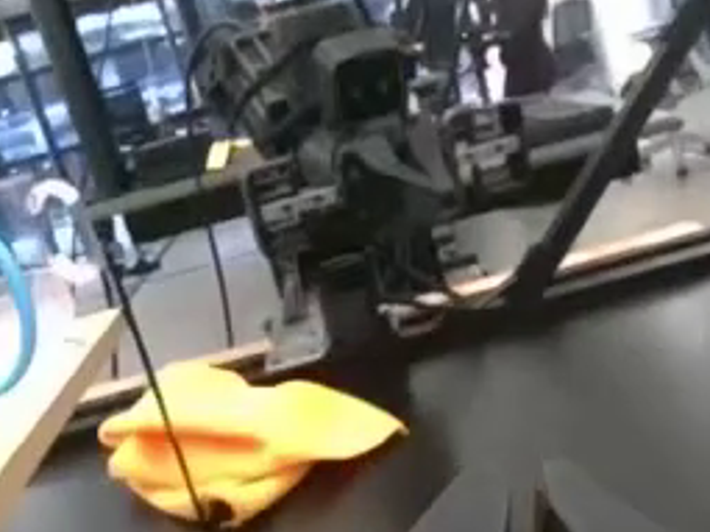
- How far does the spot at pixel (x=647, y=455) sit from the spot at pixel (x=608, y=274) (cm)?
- 31.1 cm
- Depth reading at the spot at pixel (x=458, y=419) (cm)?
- 59.4 cm
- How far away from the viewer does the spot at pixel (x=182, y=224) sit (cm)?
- 123.4 cm
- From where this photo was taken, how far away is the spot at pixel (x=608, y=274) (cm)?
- 76.5 cm
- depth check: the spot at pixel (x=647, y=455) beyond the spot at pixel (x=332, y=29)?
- No
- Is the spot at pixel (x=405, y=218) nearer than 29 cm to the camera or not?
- No
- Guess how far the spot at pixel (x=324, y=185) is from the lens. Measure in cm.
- 58.0 cm
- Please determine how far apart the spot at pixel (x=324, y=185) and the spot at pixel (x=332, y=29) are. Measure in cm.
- 11.4 cm
